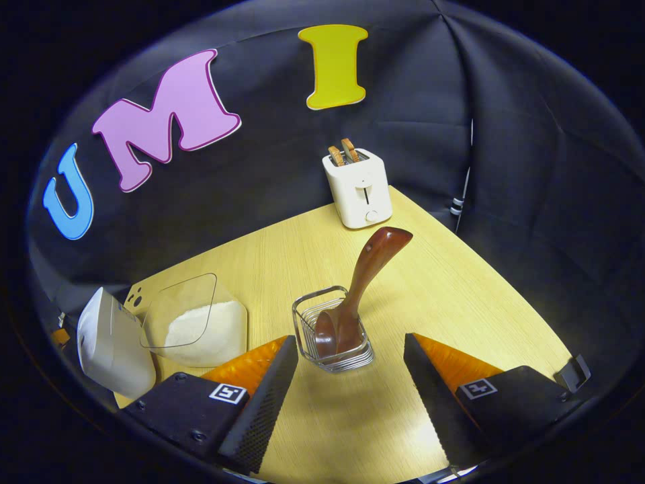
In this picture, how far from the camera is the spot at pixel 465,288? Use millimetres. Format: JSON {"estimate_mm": 289}
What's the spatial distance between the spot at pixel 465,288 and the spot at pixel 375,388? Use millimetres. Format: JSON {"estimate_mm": 225}
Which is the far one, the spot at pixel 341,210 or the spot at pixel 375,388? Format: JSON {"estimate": "spot at pixel 341,210"}
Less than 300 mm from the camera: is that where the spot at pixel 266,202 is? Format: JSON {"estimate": false}
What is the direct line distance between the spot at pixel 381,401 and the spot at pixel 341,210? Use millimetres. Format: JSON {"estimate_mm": 430}
